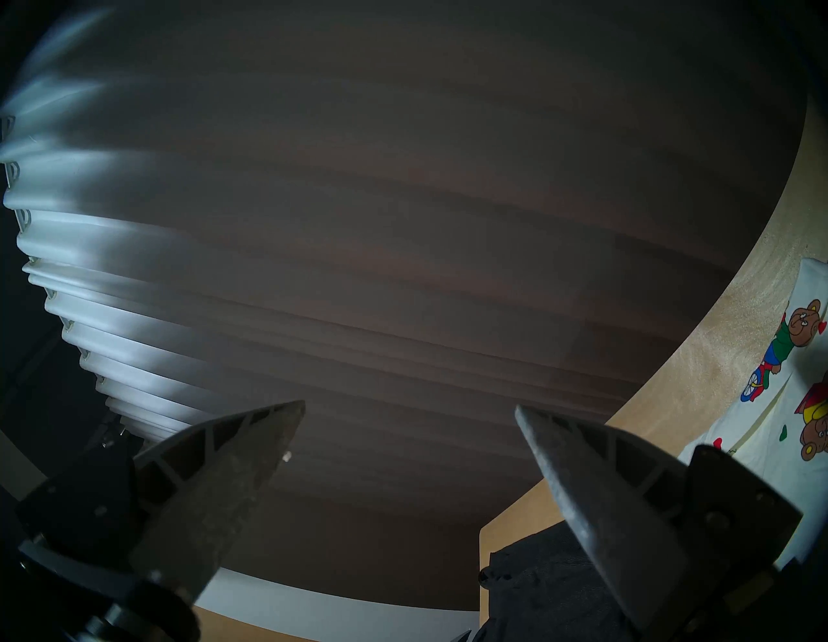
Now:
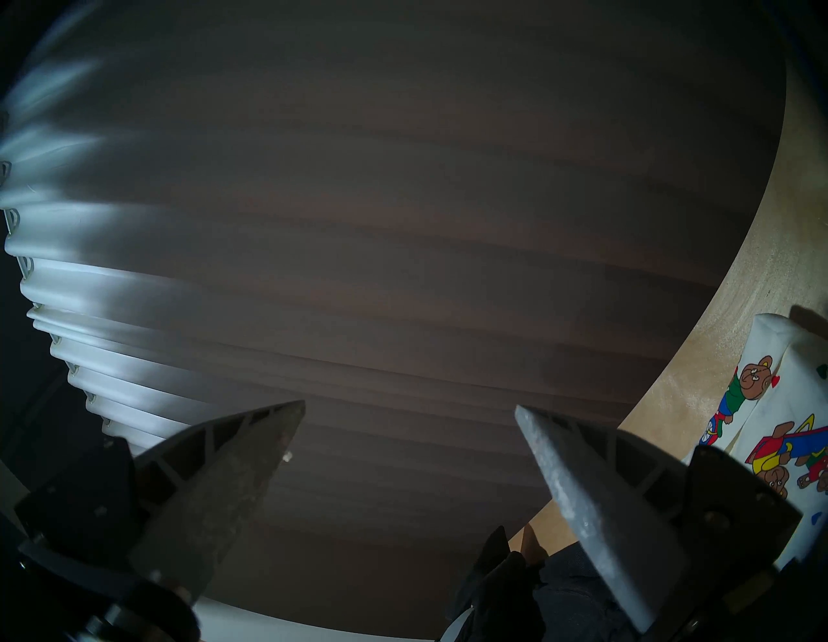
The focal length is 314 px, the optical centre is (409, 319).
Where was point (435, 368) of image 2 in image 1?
[438, 333]
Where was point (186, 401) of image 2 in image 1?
[182, 358]
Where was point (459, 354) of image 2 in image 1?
[463, 320]
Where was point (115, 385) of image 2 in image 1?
[110, 341]
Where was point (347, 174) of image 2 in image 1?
[358, 120]
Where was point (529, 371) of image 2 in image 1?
[533, 341]
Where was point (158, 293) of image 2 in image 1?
[155, 245]
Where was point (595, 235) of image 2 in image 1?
[614, 202]
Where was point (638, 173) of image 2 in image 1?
[662, 141]
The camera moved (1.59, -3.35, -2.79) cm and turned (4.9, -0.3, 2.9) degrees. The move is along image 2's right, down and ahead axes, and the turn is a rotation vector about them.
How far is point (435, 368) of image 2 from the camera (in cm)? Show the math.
In image 1: (438, 333)
Lens distortion: small
Without the rotation = (438, 333) rotated by (-4.9, 0.3, -2.9) degrees = (441, 359)
Shift in y = 359 - 368 = -9 px, too small to triangulate
Estimated depth ~ 100.4 cm
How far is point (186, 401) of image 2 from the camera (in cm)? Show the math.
In image 1: (182, 358)
Lens distortion: too large to triangulate
Estimated depth ~ 125.3 cm
